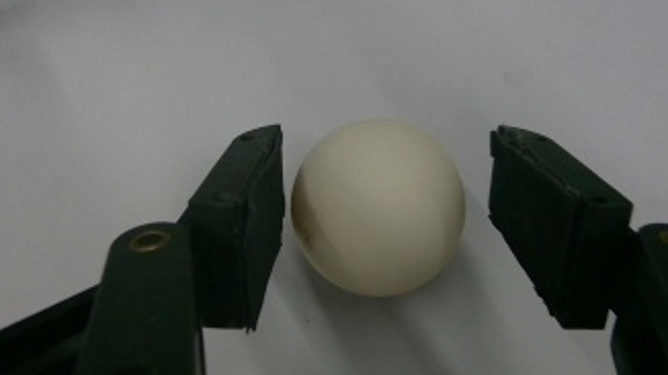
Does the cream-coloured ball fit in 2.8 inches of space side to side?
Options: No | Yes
Yes
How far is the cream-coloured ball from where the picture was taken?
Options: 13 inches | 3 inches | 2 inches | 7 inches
3 inches
